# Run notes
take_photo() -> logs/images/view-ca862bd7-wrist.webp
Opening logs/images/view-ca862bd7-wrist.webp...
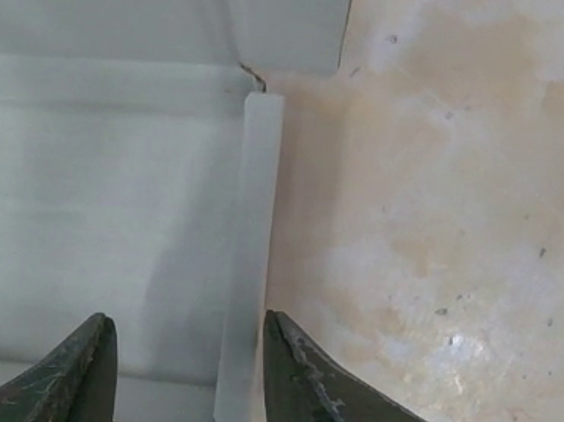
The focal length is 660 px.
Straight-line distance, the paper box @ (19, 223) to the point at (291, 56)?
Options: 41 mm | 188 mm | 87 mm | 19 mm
87 mm
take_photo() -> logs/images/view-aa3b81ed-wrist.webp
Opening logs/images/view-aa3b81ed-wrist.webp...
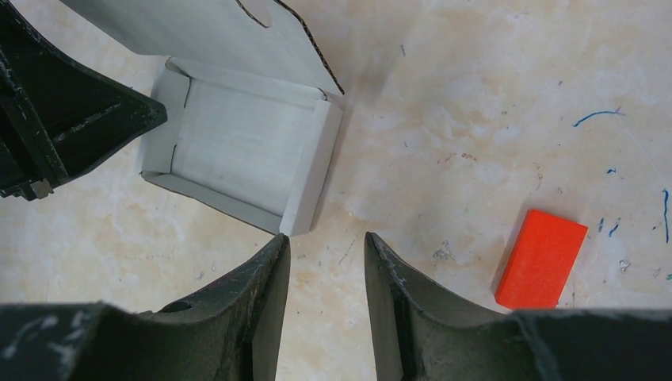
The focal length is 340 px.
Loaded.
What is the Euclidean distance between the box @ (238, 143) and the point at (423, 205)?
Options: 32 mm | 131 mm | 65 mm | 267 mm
131 mm
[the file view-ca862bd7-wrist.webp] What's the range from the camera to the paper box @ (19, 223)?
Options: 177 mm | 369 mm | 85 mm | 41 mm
177 mm
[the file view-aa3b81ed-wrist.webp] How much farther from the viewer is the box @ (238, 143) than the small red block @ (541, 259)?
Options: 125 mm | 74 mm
74 mm
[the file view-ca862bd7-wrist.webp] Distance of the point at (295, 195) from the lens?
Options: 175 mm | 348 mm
175 mm
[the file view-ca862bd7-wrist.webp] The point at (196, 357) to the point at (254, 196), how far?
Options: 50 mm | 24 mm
50 mm
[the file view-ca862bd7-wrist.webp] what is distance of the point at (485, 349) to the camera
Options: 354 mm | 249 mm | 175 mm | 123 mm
175 mm
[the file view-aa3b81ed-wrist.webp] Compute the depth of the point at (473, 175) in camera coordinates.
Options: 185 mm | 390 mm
185 mm
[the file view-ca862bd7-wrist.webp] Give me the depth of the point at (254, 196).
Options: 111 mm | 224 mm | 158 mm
158 mm
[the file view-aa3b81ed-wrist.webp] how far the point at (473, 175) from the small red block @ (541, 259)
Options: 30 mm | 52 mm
52 mm
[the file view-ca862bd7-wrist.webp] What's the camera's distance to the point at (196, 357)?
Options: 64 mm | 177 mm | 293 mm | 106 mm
177 mm
